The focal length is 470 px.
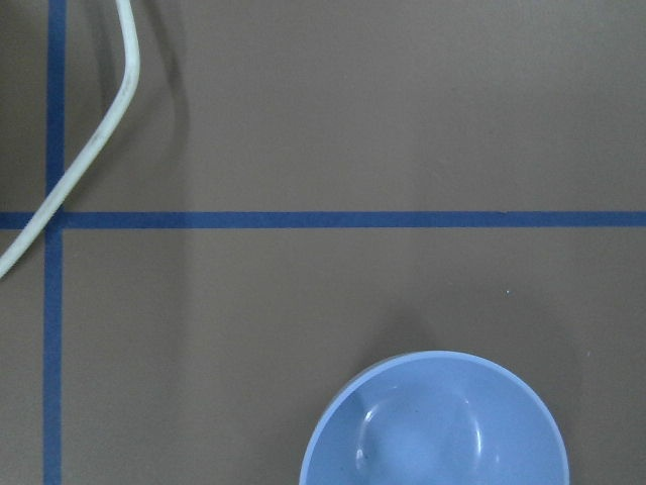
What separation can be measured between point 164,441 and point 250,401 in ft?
0.178

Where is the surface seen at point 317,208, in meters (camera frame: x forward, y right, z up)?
(0.285, -0.003, 0.022)

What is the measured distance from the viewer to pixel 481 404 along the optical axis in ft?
0.893

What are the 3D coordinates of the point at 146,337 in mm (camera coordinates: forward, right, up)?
(273, -103, -54)

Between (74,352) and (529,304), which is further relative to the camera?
(529,304)

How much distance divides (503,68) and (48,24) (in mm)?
276

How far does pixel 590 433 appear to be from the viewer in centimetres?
30.0

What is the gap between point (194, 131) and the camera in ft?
0.912

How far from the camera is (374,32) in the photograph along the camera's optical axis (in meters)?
0.291

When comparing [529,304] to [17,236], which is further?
[529,304]

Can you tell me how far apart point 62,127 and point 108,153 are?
0.030 m

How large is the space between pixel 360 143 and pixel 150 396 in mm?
195

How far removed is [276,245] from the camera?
0.282m

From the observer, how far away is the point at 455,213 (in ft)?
0.964

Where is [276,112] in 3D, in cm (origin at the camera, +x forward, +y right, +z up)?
(28.3, -2.8, 8.0)

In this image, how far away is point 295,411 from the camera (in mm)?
281

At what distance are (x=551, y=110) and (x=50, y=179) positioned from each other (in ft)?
1.016

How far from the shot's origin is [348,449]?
0.889 feet

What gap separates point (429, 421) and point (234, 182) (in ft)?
0.606

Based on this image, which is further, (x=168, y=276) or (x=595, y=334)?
(x=595, y=334)

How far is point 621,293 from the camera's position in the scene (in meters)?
0.304
